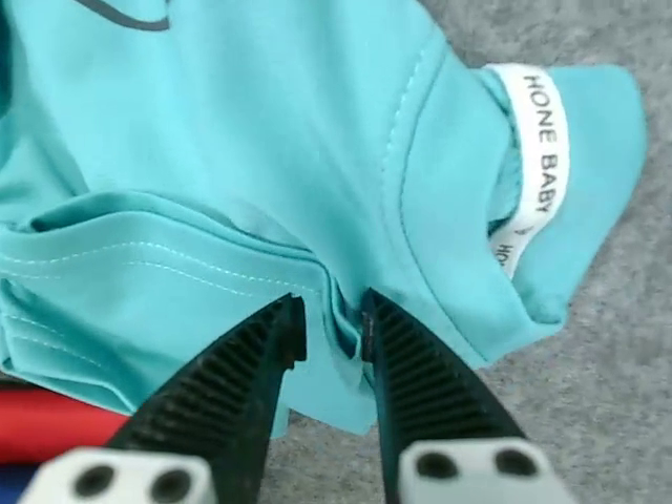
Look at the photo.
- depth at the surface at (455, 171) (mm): 120
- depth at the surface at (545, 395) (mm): 160
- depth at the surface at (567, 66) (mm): 113
